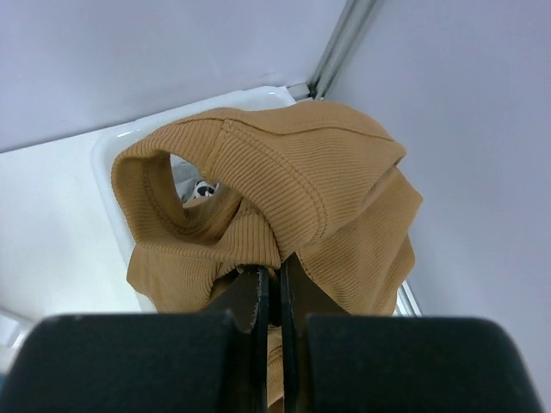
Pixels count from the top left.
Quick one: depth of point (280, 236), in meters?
About 0.112 meters.
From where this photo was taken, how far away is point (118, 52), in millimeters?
About 398 millimeters.
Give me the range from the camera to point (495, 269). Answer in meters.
About 0.402 meters.
